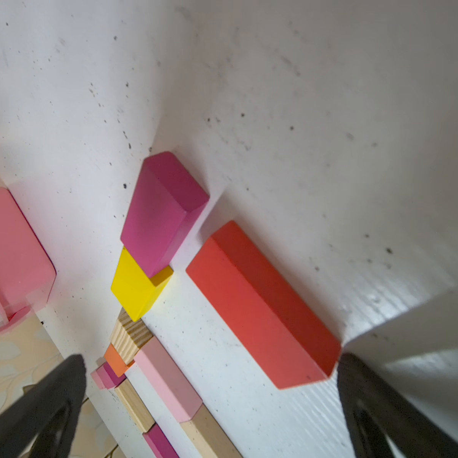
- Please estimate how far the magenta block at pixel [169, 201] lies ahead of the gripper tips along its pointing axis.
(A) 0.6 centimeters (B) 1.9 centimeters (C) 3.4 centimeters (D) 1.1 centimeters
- C
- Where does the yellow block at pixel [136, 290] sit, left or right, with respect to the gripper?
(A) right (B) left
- B
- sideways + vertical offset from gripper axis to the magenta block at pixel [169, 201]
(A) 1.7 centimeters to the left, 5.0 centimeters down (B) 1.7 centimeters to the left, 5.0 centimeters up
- B
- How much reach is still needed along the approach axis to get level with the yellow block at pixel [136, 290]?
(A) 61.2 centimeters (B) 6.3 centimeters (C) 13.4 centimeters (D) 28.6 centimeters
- B
